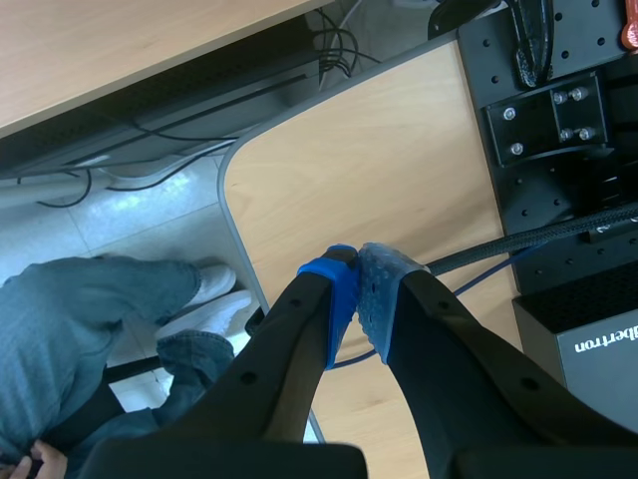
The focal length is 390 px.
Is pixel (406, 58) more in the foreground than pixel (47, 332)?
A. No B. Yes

B

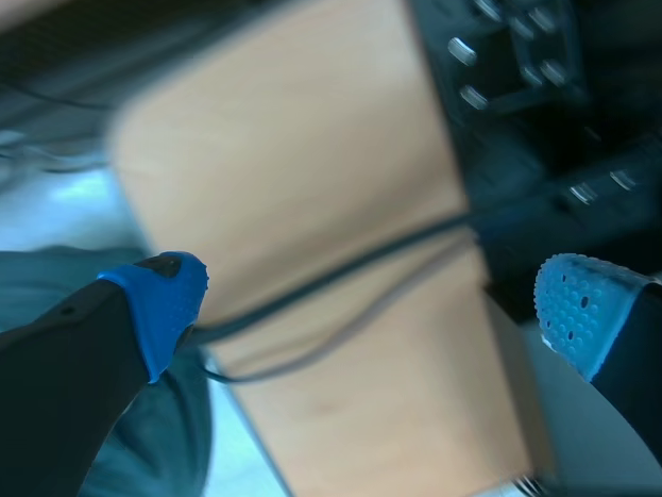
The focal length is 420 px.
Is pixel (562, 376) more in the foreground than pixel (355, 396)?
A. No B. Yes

B

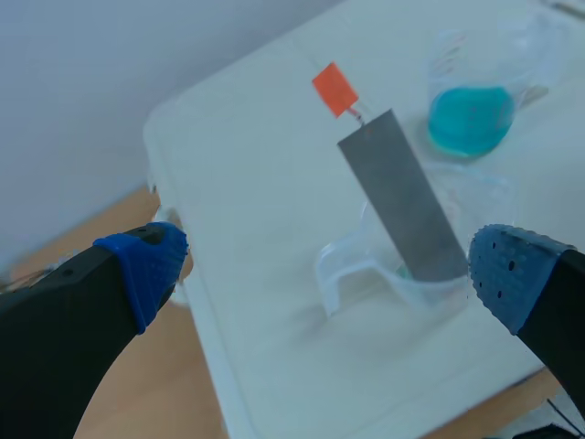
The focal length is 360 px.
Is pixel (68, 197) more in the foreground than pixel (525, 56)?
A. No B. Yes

A

